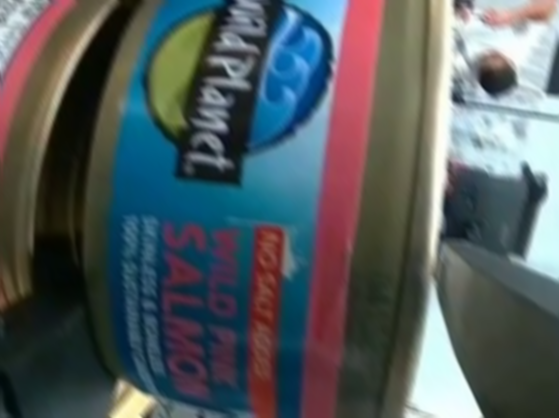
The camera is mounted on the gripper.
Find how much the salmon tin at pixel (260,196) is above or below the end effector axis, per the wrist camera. up: 2.7cm
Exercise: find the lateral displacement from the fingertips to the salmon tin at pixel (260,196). left: 0.5cm
